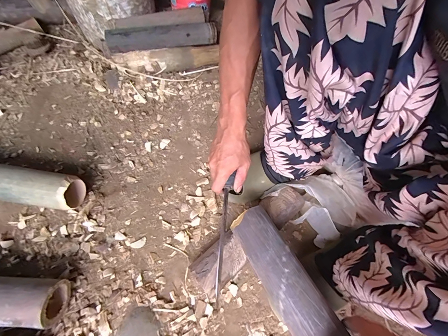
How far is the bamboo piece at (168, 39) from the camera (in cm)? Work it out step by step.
Edge pixels: (105, 41), (217, 33)
True size ~ 33.7 cm
Size in pixels = sqrt((217 - 105)**2 + (41 - 33)**2) = 112 px
Focal length ~ 230 px
Distance = focal length * true size / size in pixels = 230 * 33.7 / 112 = 69.2 cm
